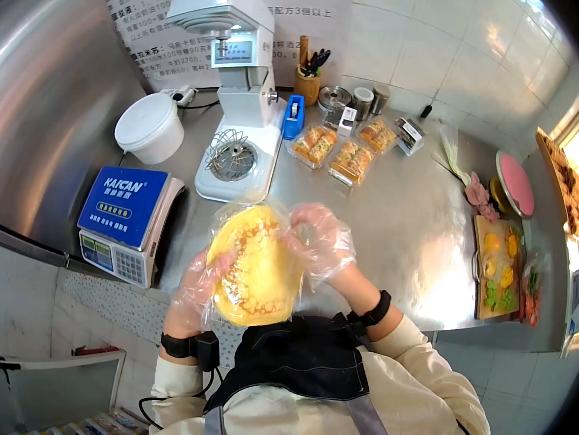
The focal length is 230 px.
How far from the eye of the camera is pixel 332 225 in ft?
1.016

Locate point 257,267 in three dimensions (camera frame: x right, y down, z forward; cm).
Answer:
(-4.3, 6.8, 30.4)

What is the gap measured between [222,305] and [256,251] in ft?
0.302

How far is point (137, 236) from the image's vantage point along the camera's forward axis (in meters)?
0.477

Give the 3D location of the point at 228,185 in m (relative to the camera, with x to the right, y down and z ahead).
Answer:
(-0.169, -0.089, 0.618)

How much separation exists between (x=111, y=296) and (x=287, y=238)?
163.9cm

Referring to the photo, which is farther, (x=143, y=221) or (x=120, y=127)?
(x=120, y=127)

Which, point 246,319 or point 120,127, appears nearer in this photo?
point 246,319

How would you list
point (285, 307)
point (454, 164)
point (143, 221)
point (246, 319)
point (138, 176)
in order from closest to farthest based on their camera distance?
1. point (246, 319)
2. point (285, 307)
3. point (143, 221)
4. point (138, 176)
5. point (454, 164)

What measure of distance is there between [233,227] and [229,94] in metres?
0.446

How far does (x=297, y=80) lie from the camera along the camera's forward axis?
2.245 ft

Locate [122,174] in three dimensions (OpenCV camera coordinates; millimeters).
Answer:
(-511, -135, 552)

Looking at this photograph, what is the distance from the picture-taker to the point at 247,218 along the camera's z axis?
303 millimetres

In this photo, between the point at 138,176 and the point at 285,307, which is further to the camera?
the point at 138,176

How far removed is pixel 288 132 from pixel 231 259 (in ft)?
1.739

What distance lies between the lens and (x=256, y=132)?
0.654 m

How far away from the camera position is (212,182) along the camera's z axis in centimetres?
61.7

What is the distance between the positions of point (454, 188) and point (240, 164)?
2.438ft

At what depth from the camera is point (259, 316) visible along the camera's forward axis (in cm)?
30.4

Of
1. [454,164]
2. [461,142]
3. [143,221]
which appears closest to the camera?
[143,221]

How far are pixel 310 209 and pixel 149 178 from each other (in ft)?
1.564

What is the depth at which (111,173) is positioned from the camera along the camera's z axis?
0.555 m

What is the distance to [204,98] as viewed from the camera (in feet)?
3.643
